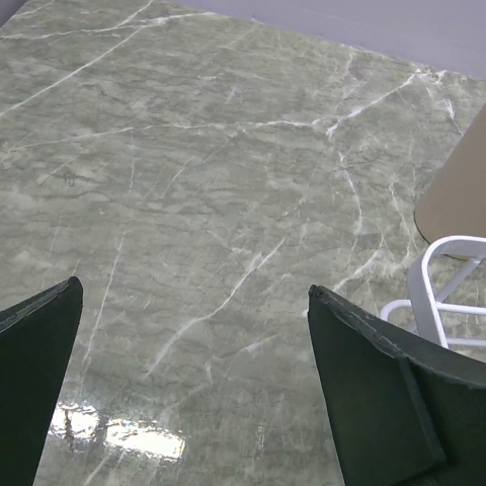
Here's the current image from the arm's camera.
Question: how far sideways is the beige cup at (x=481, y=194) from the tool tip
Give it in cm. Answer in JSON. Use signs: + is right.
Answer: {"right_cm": 17.2}

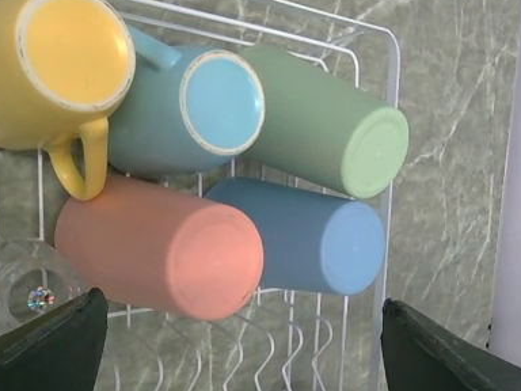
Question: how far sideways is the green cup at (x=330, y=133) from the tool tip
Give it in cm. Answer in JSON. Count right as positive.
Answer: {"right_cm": 4.3}

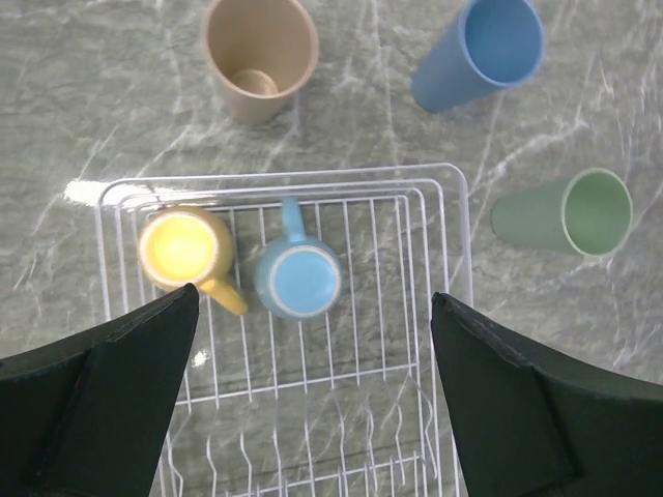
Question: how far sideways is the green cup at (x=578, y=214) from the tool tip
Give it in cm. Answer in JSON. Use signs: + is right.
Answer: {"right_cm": 28.1}

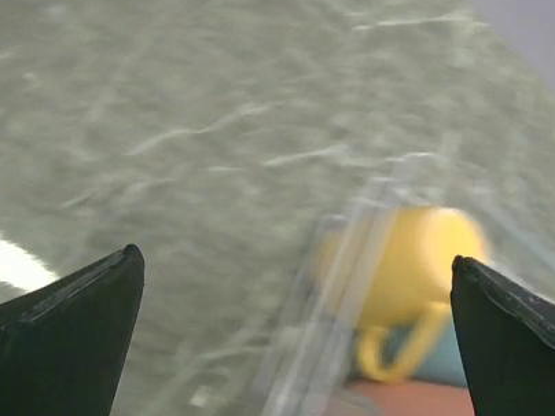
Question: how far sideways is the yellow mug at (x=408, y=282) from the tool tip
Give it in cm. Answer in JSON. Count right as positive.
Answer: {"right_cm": 6.1}

